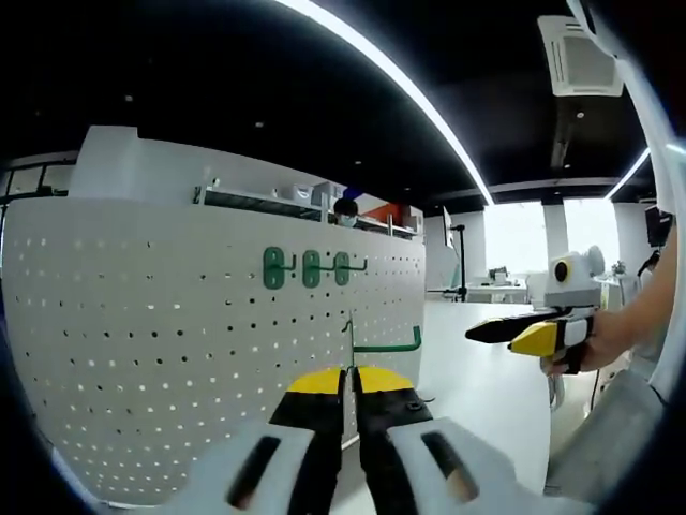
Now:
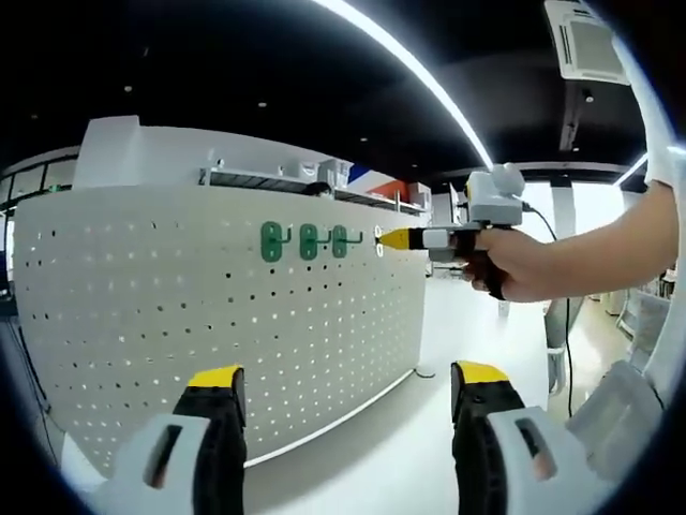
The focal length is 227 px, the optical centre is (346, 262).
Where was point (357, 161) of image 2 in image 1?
[350, 184]
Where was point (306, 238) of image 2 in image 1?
[309, 265]
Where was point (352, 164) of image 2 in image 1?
[345, 188]
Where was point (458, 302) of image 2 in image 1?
[453, 324]
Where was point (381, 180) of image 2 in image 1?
[374, 204]
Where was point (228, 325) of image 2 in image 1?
[228, 354]
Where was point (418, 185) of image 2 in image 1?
[410, 208]
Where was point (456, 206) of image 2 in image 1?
[449, 229]
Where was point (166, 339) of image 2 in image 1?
[161, 367]
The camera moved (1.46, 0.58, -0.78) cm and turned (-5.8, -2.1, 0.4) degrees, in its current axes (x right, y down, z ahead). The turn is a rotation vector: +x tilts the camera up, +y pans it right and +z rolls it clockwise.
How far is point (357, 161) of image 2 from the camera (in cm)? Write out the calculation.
In image 1: (350, 184)
Lens distortion: too large to triangulate
Estimated depth ≈ 380.0 cm
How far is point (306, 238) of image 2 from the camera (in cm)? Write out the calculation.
In image 1: (309, 265)
Lens distortion: small
Corrected for the turn = (309, 265) rotated by (5.8, 2.1, -0.4) degrees = (317, 242)
Shift in x = 317 - 306 = 11 px
Pixels from centre = 317 - 346 = -29 px
Depth = (focal length * move right - pixels from centre * move ahead) / shift = (227 * 1.46 - (-29) * (-0.78)) / 11 = (331.42 - 22.62) / 11 = 308.8 / 11 = 28.1 cm
